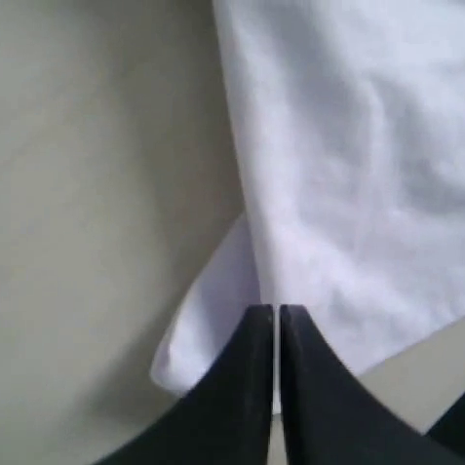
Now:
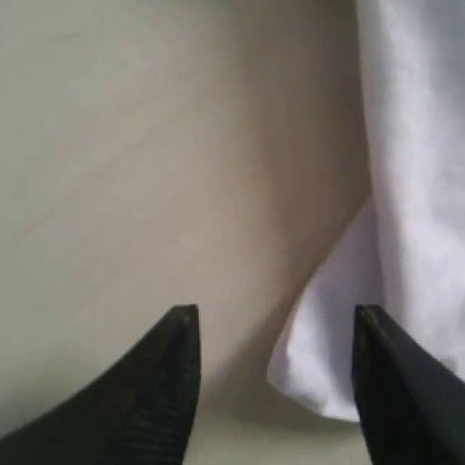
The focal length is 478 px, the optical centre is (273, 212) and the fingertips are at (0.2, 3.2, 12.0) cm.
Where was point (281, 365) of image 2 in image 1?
[164, 364]
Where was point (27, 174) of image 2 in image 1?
out of view
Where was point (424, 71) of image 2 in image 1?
[281, 90]
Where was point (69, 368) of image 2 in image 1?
out of view
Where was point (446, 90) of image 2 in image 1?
[304, 107]
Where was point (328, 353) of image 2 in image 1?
[209, 349]
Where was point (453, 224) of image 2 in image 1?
[320, 227]
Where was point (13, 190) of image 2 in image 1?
out of view
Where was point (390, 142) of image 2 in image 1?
[254, 154]
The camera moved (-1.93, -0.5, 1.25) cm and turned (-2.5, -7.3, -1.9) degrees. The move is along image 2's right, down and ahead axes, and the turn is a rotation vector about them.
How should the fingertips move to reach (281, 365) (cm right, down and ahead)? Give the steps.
Same point in image 1: (164, 364)
Lens distortion: small
With the camera's turn undone = (164, 364) rotated by (2.5, 7.3, 1.9) degrees = (223, 336)
Parallax in x = 223 - 281 = -58 px
Pixels from centre = 223 - 273 = -50 px
Depth = (focal length * move right - pixels from centre * move ahead) / parallax = (478 * (-1.93) - (-50) * 1.25) / (-58) = (-922.54 - (-62.5)) / (-58) = -860.04 / (-58) = 14.8 cm
Right of the camera = (x - centre x) * depth / focal length = (281 - 273) * 14.8 / 478 = 0.2 cm
Down from the camera = (y - centre y) * depth / focal length = (365 - 212) * 14.8 / 478 = 4.7 cm
From the fingertips = (right, down, depth) - fingertips = (0.2, 4.7, 14.8) - (0.2, 3.2, 12.0) = (0.0, 1.5, 2.8) cm
Is that point where the fingertips would close? no
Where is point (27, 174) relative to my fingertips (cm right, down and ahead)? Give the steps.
Same point in image 1: out of view, so can't triangulate
Depth by eye ≈ 13.0 cm
Right of the camera = (x - centre x) * depth / focal length = (27 - 273) * 13.0 / 478 = -6.7 cm
Down from the camera = (y - centre y) * depth / focal length = (174 - 212) * 13.0 / 478 = -1.0 cm
From the fingertips = (right, down, depth) - fingertips = (-6.7, -1.0, 13.0) - (0.2, 3.2, 12.0) = (-6.9, -4.2, 1.0) cm
Is that point where the fingertips would close? no
